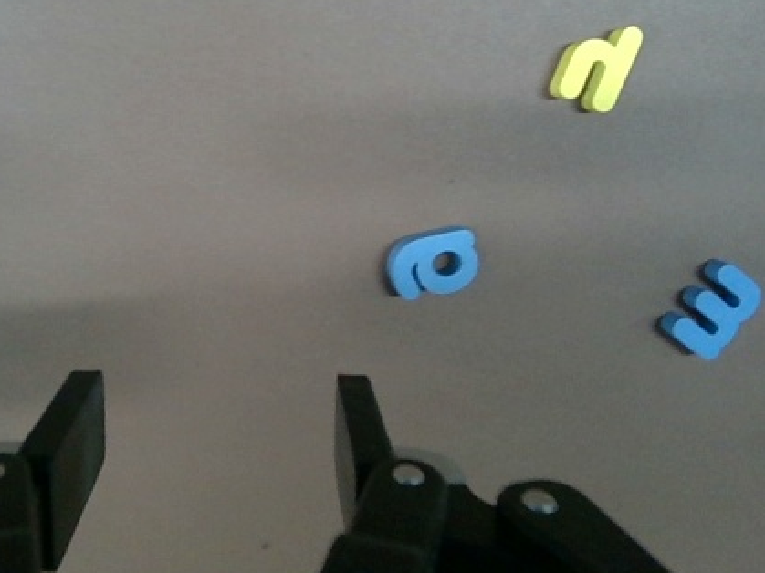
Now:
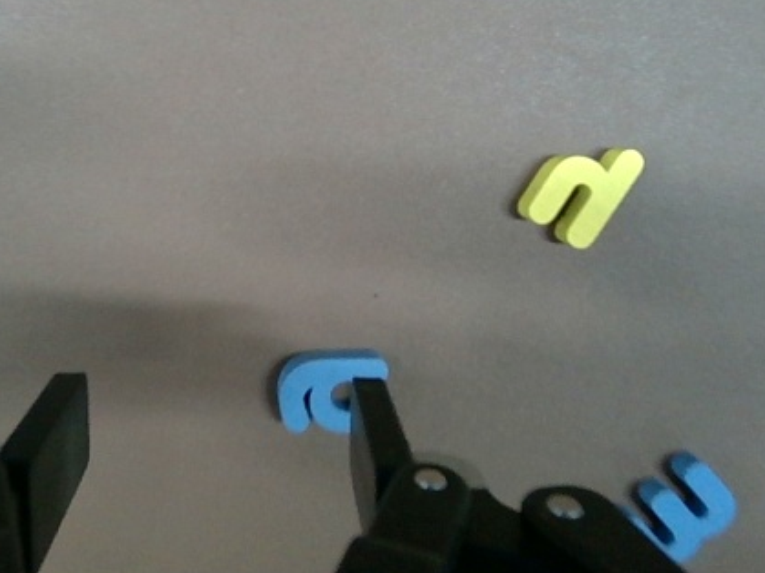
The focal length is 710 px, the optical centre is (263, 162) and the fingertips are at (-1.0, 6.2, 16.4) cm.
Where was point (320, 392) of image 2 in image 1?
[424, 265]
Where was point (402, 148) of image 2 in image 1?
[451, 61]
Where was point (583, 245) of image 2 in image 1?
[606, 109]
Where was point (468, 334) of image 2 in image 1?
[530, 198]
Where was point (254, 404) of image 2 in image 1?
[370, 287]
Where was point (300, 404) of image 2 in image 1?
[410, 278]
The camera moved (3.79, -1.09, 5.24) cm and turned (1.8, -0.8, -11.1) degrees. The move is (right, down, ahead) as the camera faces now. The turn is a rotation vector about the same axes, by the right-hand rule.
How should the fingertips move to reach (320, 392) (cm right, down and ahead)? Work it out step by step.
Same point in image 1: (424, 265)
Lens distortion: small
With the camera's turn undone = (424, 265) rotated by (-1.8, 0.8, 11.1) degrees = (410, 318)
Parallax in x = 410 - 320 = 90 px
Pixels from centre = 410 - 263 = 147 px
Depth = (focal length · move right - pixels from centre · move ahead) / parallax = (710 · 3.79 - 147 · 5.24) / 90 = (2690.9 - 770.28) / 90 = 1920.62 / 90 = 21.3 cm
Right of the camera = (x - centre x) · depth / focal length = (320 - 263) · 21.3 / 710 = 1.7 cm
Down from the camera = (y - centre y) · depth / focal length = (392 - 162) · 21.3 / 710 = 6.9 cm
From the fingertips = (right, down, depth) - fingertips = (1.7, 6.9, 21.3) - (-1.0, 6.2, 16.4) = (2.7, 0.7, 4.9) cm
Is that point where the fingertips would close? no
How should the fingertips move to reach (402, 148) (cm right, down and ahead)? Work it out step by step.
Same point in image 1: (451, 61)
Lens distortion: small
With the camera's turn undone = (451, 61) rotated by (-1.8, 0.8, 11.1) degrees = (475, 122)
Parallax in x = 475 - 402 = 73 px
Pixels from centre = 475 - 263 = 212 px
Depth = (focal length · move right - pixels from centre · move ahead) / parallax = (710 · 3.79 - 212 · 5.24) / 73 = (2690.9 - 1110.88) / 73 = 1580.02 / 73 = 21.6 cm
Right of the camera = (x - centre x) · depth / focal length = (402 - 263) · 21.6 / 710 = 4.2 cm
Down from the camera = (y - centre y) · depth / focal length = (148 - 162) · 21.6 / 710 = -0.4 cm
From the fingertips = (right, down, depth) - fingertips = (4.2, -0.4, 21.6) - (-1.0, 6.2, 16.4) = (5.2, -6.6, 5.2) cm
Is that point where the fingertips would close? no
